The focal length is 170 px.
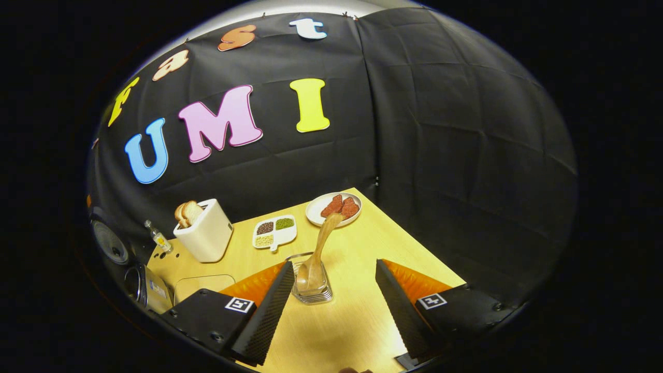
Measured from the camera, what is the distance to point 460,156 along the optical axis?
560 mm

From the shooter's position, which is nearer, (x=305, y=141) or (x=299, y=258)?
(x=299, y=258)

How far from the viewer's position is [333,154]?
2.783 ft

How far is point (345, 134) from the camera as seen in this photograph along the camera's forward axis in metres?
0.84

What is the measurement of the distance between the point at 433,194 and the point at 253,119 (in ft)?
3.10

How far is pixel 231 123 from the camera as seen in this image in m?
0.55

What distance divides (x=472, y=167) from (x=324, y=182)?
2.445 ft

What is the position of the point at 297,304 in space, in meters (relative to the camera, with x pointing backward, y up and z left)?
(-0.271, -0.276, 0.076)

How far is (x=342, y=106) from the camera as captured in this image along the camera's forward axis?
0.77 m

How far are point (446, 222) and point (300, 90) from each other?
3.416 feet

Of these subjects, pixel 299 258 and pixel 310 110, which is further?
pixel 310 110

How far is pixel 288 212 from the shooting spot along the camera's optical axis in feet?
2.11

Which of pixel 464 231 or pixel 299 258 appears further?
pixel 464 231

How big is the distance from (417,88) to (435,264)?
86.0 centimetres

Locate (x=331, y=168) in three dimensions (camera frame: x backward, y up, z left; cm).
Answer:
(-87.0, 13.8, 0.7)

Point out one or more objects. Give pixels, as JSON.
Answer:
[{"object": "clear chopstick holder", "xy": [318, 297]}]

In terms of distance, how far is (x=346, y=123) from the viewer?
81.9 cm

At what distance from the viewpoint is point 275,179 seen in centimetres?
74.1
